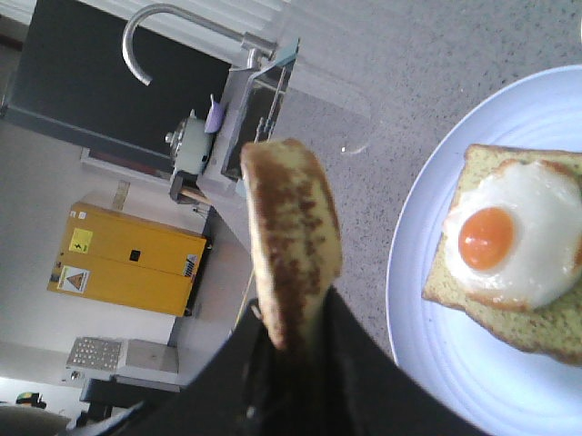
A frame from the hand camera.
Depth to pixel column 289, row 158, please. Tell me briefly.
From the lens, pixel column 289, row 158 is about 10.5 cm away.

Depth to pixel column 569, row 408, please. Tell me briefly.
From the lens, pixel column 569, row 408 is about 22.7 cm away.

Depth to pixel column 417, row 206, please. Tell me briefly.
From the lens, pixel column 417, row 206 is about 35.8 cm away.

